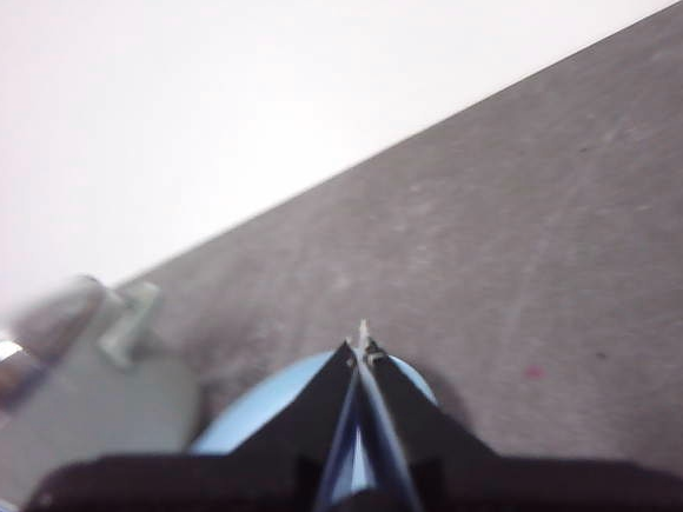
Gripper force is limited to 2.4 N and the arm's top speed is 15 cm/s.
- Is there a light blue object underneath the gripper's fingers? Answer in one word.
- Yes
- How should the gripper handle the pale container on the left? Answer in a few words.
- Grip it gently, keeping it upright
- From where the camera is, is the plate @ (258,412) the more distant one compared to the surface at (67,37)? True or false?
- False.
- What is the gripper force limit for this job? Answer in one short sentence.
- The gripper force limit is 2.4 N.
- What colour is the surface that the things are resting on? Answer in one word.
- Grey
